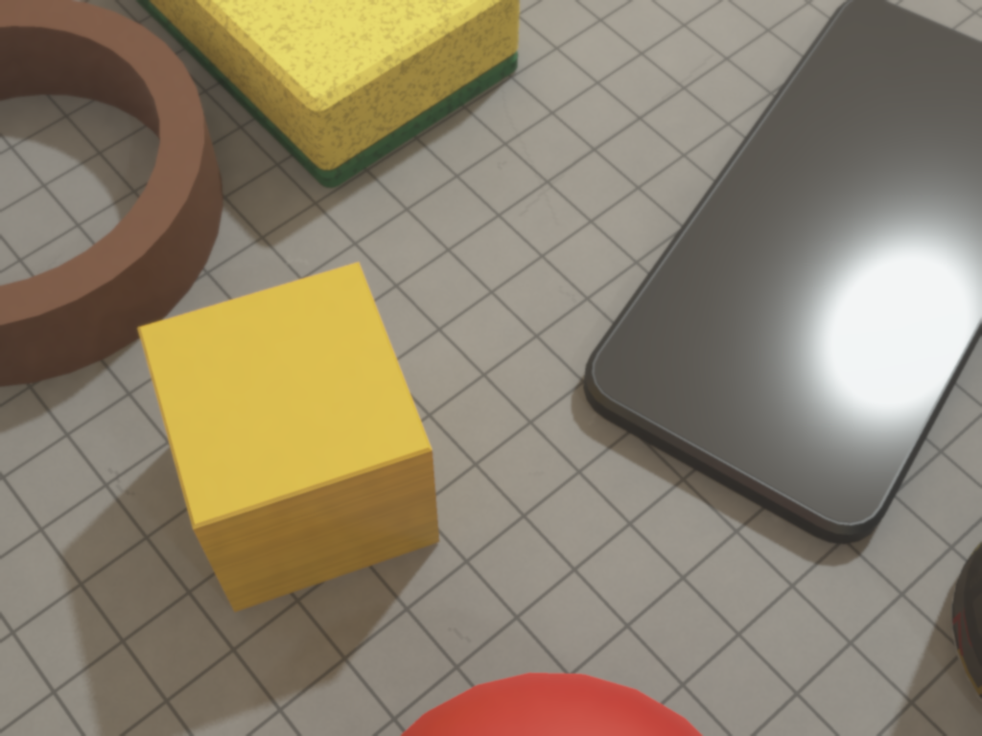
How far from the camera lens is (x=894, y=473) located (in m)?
0.264

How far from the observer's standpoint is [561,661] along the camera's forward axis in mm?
253

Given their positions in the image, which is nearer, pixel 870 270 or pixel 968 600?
pixel 968 600

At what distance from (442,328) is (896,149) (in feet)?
0.388

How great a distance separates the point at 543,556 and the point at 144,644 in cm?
8.2

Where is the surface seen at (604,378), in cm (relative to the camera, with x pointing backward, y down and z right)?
(-27.6, 0.2, 2.5)

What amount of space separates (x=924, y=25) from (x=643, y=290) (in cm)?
11.3

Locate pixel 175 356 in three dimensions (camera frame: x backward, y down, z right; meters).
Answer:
(-0.237, -0.002, -0.059)

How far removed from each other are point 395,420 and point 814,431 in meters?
0.094

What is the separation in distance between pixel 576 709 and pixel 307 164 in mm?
167

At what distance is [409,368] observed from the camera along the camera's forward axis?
0.286 metres

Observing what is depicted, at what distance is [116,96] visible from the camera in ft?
1.047

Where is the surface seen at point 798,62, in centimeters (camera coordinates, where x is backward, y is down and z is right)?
(-32.4, -7.8, 7.8)

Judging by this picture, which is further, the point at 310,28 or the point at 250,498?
the point at 310,28

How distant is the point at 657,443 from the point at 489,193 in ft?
0.259

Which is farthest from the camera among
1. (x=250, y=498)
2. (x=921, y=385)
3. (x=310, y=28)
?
(x=310, y=28)

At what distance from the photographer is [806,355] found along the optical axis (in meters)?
0.279

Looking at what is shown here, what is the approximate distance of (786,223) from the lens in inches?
11.68

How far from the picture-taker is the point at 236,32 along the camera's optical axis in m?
0.297

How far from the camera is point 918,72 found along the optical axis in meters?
0.321

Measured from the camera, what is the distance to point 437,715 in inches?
7.77

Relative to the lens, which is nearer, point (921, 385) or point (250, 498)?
point (250, 498)

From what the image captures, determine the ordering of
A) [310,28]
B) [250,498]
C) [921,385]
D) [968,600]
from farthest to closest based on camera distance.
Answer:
[310,28] → [921,385] → [968,600] → [250,498]
